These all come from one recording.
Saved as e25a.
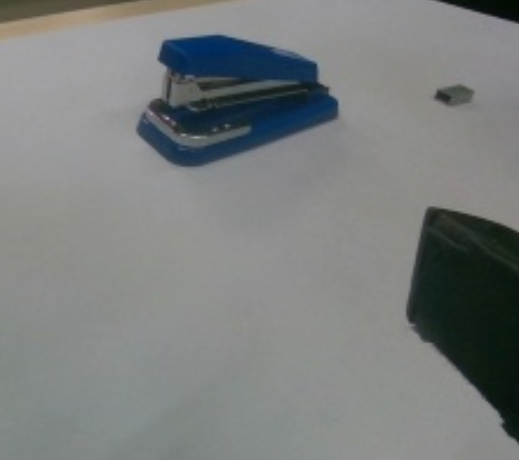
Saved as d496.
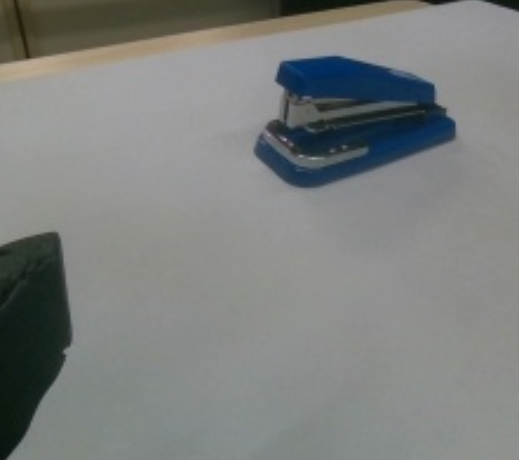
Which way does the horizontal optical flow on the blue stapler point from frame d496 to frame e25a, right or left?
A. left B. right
A.
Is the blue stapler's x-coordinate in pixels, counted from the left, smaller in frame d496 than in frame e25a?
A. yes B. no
B.
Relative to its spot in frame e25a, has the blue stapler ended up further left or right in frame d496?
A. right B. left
A.
